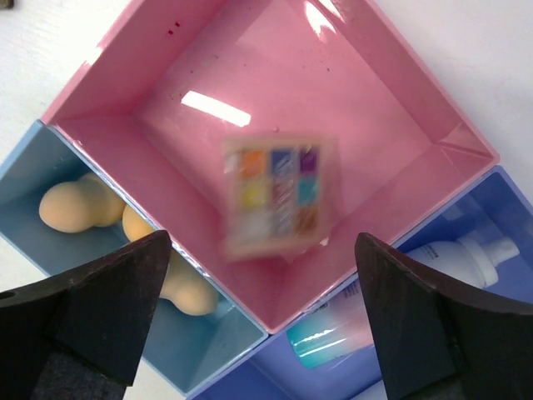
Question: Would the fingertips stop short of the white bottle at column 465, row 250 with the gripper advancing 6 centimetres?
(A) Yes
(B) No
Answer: B

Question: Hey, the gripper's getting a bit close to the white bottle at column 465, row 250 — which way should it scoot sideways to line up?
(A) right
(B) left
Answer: A

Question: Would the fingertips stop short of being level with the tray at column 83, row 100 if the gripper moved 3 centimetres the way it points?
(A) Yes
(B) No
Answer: A

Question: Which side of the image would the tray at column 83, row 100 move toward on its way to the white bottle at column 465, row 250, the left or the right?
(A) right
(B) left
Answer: A

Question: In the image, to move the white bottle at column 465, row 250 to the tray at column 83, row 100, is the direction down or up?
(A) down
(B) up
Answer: B

